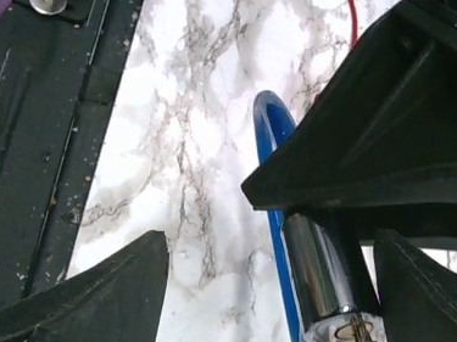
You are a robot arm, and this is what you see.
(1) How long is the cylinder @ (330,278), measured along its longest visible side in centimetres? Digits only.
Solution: 3.8
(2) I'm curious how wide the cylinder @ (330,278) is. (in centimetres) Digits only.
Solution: 2.3
